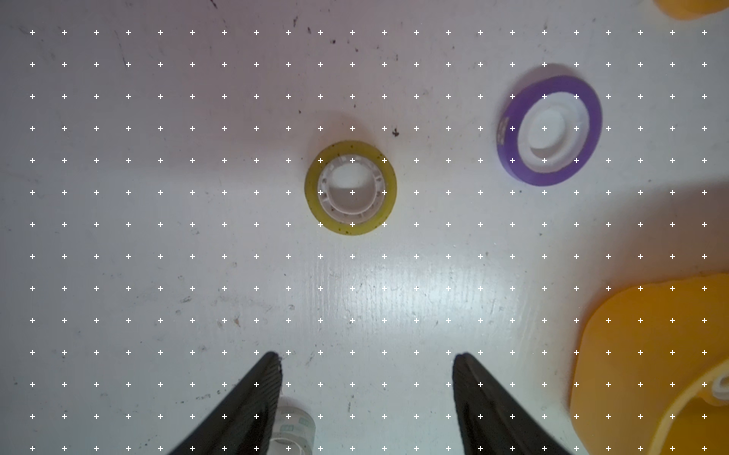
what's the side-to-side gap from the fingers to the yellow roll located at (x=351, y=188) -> Left: 0.008 meters.
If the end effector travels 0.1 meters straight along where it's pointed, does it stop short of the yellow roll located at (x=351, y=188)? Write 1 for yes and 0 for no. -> 0
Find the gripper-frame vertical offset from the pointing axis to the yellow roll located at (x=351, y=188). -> Up: 0.037 meters.
